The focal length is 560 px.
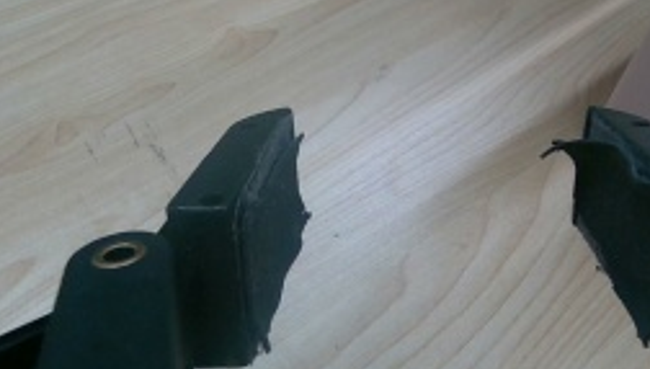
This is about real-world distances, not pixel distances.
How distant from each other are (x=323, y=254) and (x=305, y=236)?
0.01 meters

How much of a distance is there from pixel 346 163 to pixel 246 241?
0.20m

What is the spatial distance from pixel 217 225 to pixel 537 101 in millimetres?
267

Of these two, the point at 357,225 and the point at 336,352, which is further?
the point at 357,225

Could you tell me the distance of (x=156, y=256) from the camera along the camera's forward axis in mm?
76

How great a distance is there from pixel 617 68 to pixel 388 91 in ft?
0.47

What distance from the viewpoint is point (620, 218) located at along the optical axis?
0.09m

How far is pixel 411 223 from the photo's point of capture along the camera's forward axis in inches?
10.43

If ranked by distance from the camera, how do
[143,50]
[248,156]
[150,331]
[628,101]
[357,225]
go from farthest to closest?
[143,50]
[357,225]
[628,101]
[248,156]
[150,331]

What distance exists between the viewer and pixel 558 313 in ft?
0.79

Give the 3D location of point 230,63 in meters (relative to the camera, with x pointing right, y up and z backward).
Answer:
(-0.052, 0.068, -0.320)

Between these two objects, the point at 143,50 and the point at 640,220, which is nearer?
the point at 640,220

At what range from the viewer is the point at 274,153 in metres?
0.10

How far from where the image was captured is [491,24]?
336 mm

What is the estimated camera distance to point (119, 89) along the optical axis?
12.22 inches

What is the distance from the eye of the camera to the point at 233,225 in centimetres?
8.0

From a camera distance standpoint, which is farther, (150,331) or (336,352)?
(336,352)

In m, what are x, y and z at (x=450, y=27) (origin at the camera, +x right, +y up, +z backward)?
(0.077, 0.097, -0.335)

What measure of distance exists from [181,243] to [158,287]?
0.038ft

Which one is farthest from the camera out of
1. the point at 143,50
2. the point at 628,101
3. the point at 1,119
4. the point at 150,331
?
the point at 143,50

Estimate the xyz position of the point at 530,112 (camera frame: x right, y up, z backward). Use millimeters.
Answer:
(115, 40, -300)

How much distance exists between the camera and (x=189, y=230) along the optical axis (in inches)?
3.17

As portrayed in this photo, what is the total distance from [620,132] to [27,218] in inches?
10.14
